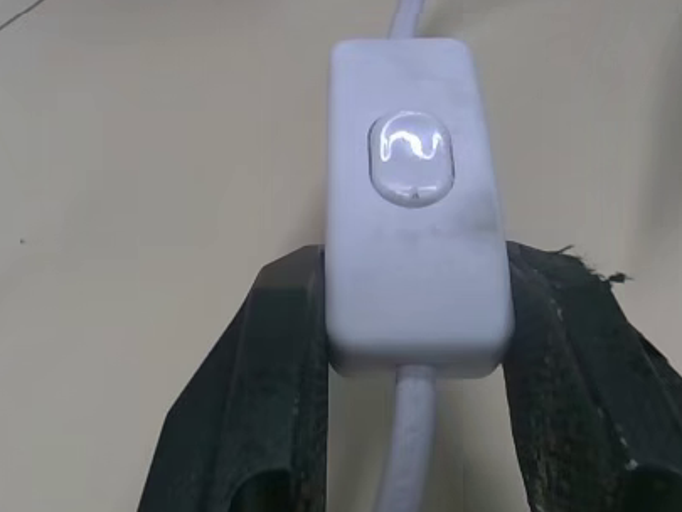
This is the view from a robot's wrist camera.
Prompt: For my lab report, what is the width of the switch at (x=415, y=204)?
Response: 2.2 centimeters

